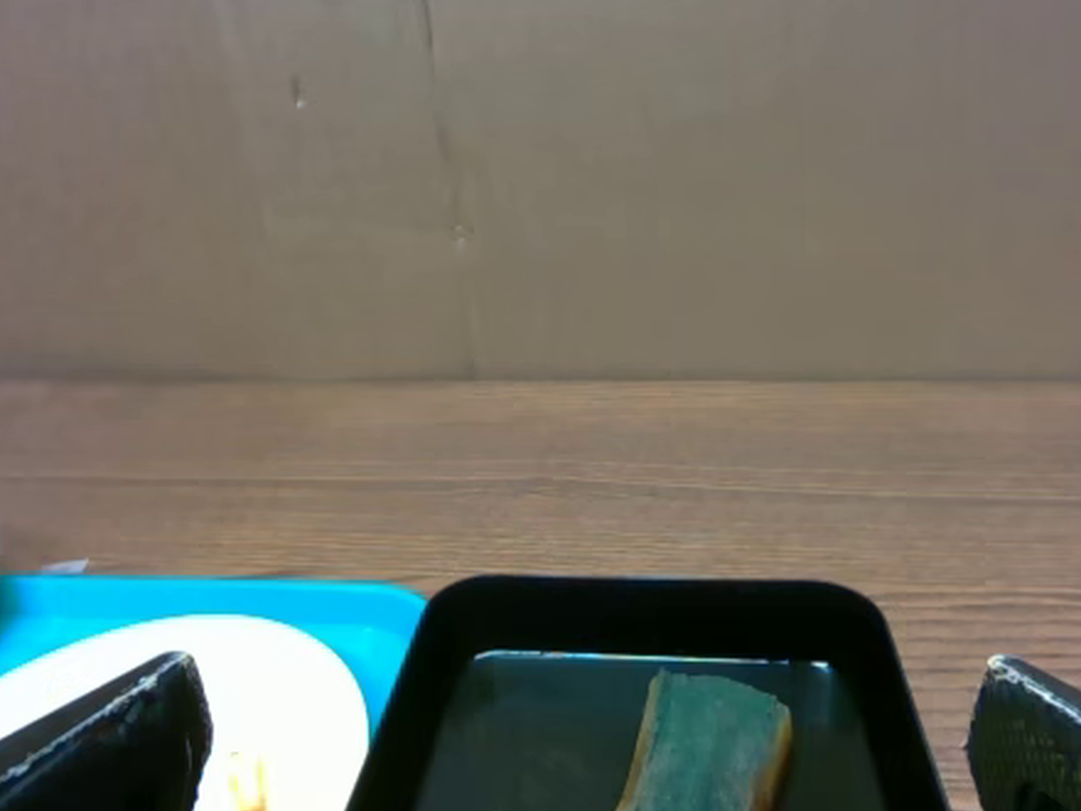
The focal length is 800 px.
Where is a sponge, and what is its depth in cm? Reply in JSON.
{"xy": [696, 753], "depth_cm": 27.7}
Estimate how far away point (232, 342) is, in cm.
66.0
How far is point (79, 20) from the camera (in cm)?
55.4
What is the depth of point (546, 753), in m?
0.305
